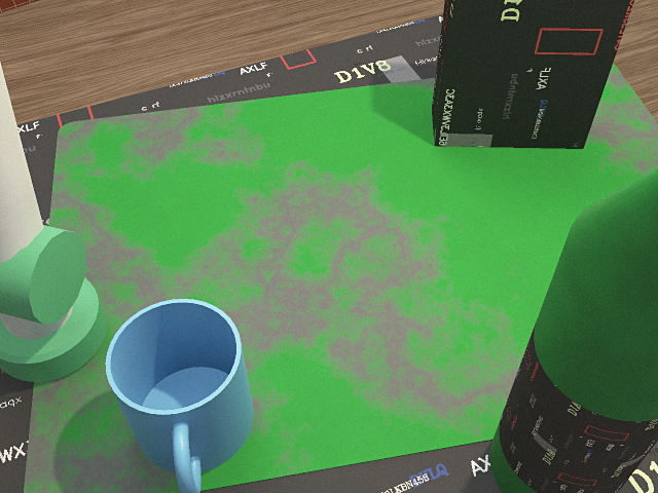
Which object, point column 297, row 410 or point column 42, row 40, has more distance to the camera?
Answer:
point column 42, row 40
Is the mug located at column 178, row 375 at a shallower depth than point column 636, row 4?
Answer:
Yes.
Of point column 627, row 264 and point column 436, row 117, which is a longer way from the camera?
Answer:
point column 436, row 117
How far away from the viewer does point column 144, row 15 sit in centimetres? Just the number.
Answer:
256.4
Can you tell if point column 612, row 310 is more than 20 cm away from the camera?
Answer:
Yes.
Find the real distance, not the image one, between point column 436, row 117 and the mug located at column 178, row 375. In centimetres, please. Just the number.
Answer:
35.9
